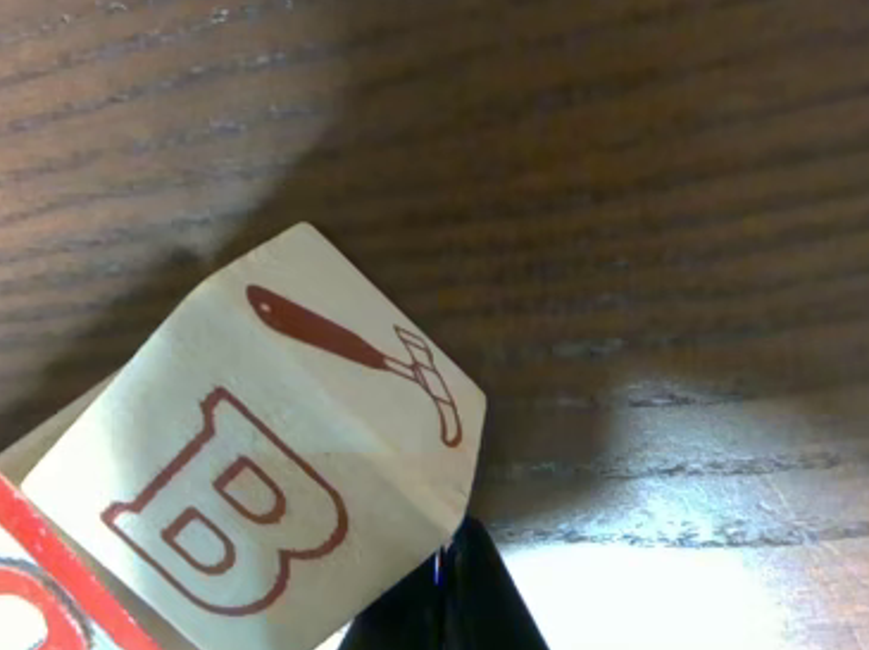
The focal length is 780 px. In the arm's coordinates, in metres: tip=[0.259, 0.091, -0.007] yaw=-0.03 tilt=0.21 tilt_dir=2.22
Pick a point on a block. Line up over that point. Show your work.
Block: pixel (255, 477)
Spot straight below the gripper: (438, 550)
Error right in the image: about -0.012 m
Error up in the image: about 0.027 m
Image right, in the arm's axes = (cos(yaw), sin(yaw)) = (cos(-0.03), sin(-0.03)) = (1.000, -0.030)
Image up, in the arm's axes = (-sin(yaw), cos(yaw)) = (0.030, 1.000)
Move = error right * image right + error up * image up = -0.012 * (1.000, -0.030) + 0.027 * (0.030, 1.000) = (-0.011, 0.027) m
Target = tip + move = (0.259, 0.091) + (-0.011, 0.027) = (0.248, 0.118) m
Length of the move = sqrt((-0.011)^2 + 0.027^2) = 0.029 m
Lined up before moving (within 0.02 m)? 0.029 >= 0.02, so no
